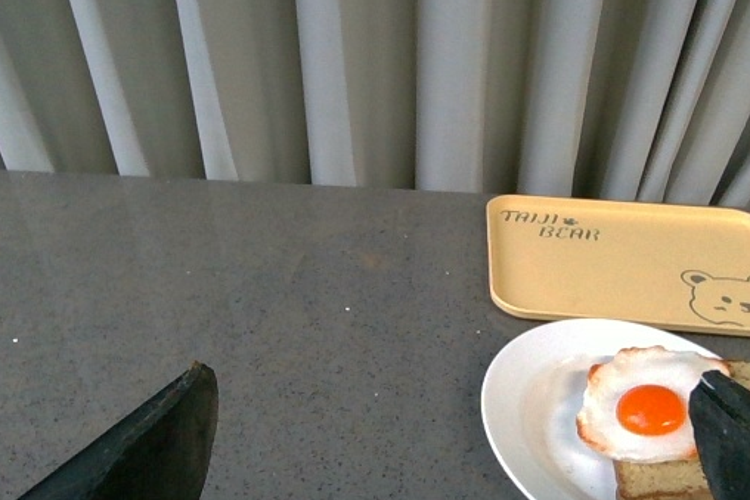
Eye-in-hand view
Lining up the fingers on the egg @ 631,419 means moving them 5.4in right and 7.8in down.
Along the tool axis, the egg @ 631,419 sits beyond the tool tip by 7.5in.
